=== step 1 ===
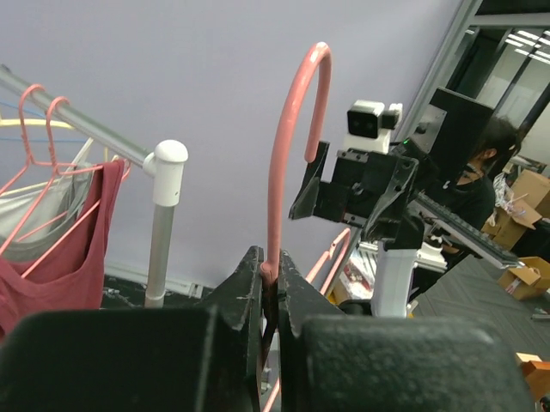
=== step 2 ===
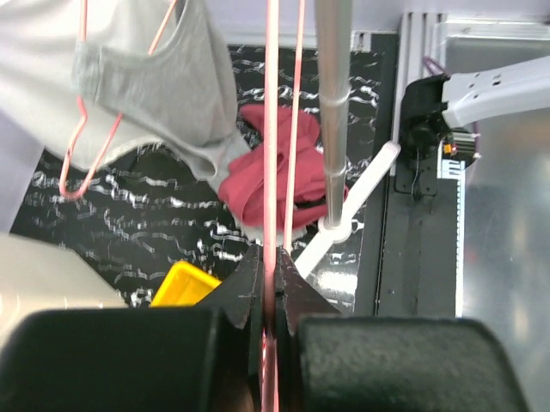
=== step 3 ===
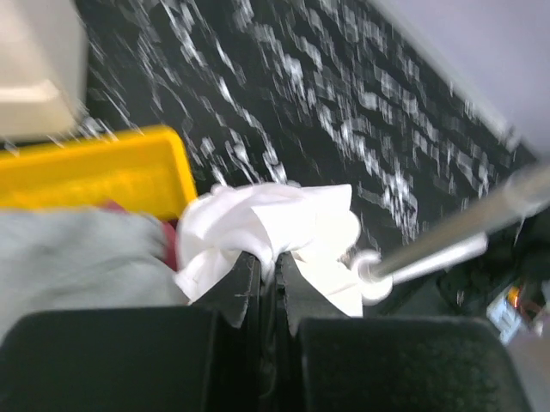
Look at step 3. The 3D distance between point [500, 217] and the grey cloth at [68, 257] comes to 0.26 m.
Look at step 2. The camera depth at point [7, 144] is 0.67 m.
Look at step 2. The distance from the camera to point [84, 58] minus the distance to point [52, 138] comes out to -0.30 m.
